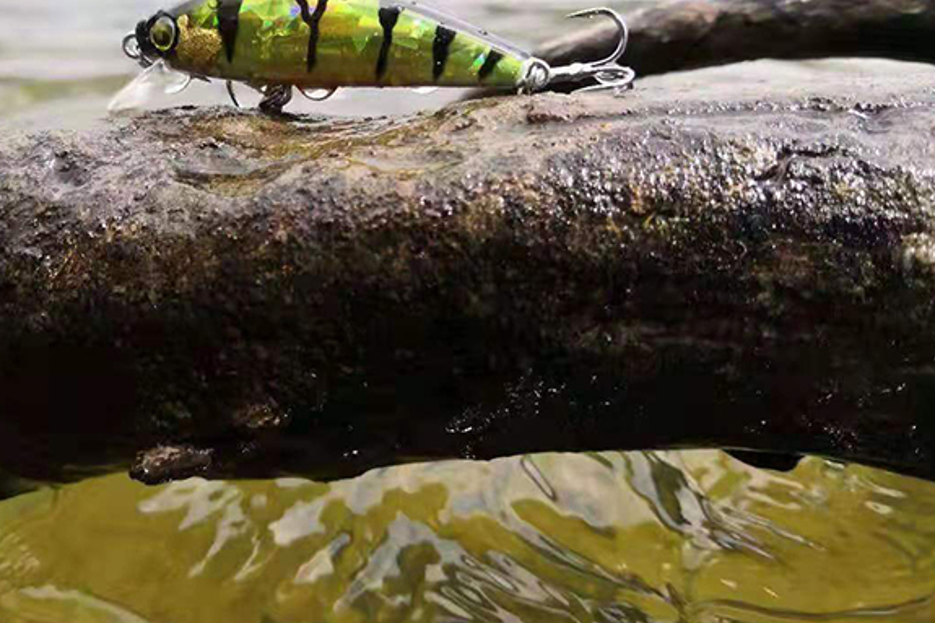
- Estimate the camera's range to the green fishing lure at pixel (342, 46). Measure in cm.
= 22.5
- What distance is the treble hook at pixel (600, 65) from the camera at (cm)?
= 23.3
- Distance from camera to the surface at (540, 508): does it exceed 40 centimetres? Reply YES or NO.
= NO
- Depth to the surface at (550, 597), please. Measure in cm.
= 24.2
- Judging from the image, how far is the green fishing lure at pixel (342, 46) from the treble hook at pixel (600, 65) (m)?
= 0.042
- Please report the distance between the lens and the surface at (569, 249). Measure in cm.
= 20.2
